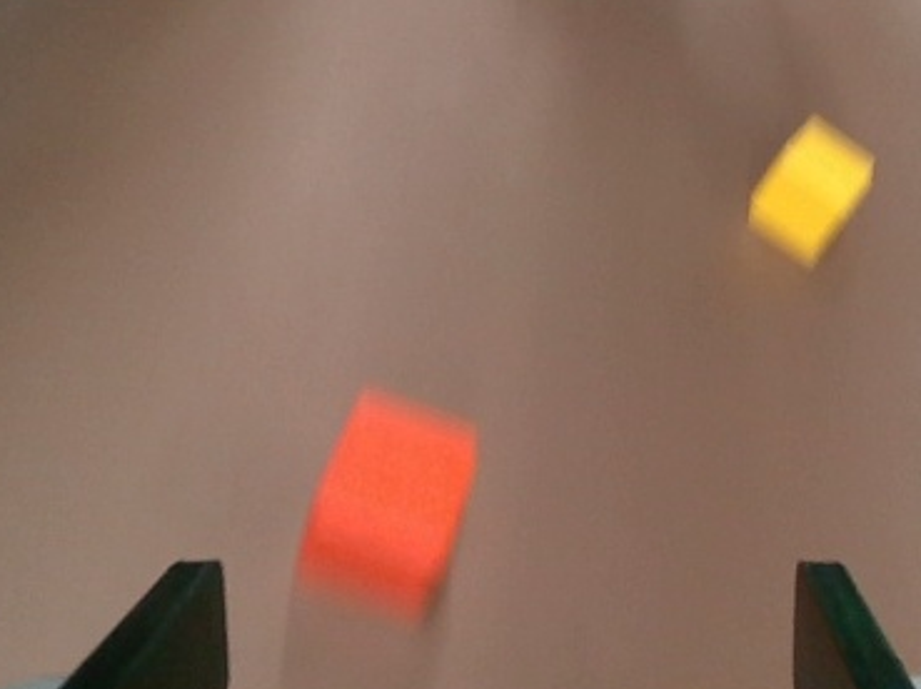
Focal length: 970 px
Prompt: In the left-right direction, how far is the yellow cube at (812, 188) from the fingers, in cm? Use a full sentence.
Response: Lining my fingers up with the yellow cube at (812, 188) takes a sideways move of 14.9 centimeters to the right.

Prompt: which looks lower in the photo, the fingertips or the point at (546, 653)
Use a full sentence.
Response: In the photo, the point at (546, 653) appears lower than the fingertips.

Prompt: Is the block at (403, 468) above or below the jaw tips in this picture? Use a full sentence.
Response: In the picture, the block at (403, 468) is above the jaw tips.

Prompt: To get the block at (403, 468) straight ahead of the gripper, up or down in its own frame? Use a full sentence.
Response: To aim directly at the block at (403, 468), the end effector must shift, in its own frame, down.

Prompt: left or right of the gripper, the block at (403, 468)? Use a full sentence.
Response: Relative to the gripper, the block at (403, 468) is on the left.

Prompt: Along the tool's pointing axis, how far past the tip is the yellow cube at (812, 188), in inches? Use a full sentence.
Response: The fingertips would draw level with the yellow cube at (812, 188) after a forward move of 16.1 inches.

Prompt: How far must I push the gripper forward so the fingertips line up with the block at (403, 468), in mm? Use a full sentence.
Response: Only counting the approach direction, the block at (403, 468) is forward of the fingertip plane by 186 millimeters.

